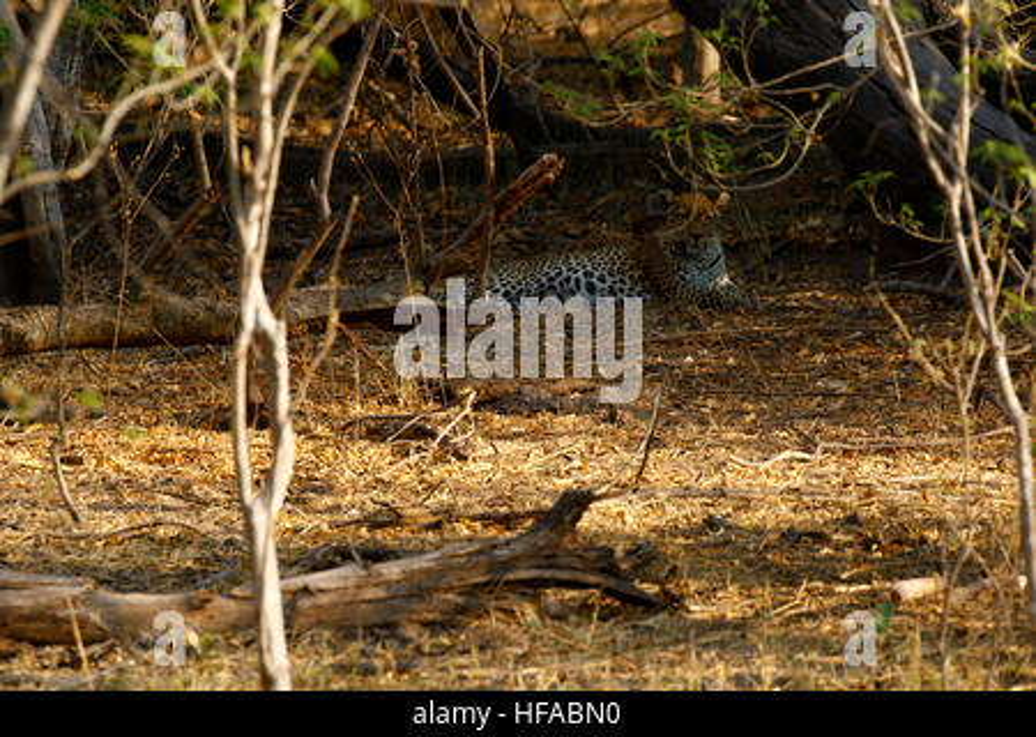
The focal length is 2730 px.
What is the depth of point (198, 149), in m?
11.59
